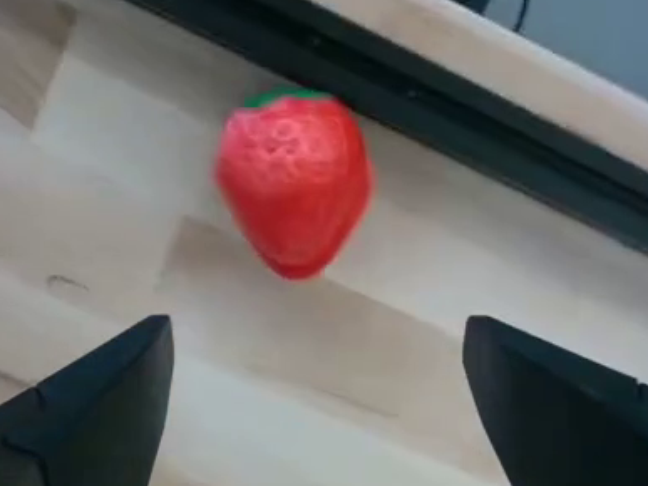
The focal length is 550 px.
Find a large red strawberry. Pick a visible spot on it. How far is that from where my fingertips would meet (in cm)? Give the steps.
Where the fingertips would meet: at (335, 337), depth ~ 10.9 cm
Large red strawberry: at (293, 165), depth ~ 13.6 cm
Ahead = object depth - fingertip depth = 13.6 - 10.9 = 2.7 cm
Right of the fingertips ~ -0.8 cm
Down from the fingertips ~ -3.8 cm
Total distance = sqrt(ahead**2 + right**2 + down**2) = sqrt(2.7**2 + (-0.8)**2 + (-3.8)**2) = 4.7 cm
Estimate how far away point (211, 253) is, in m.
0.180
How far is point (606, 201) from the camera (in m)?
0.169
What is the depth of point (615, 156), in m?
0.163
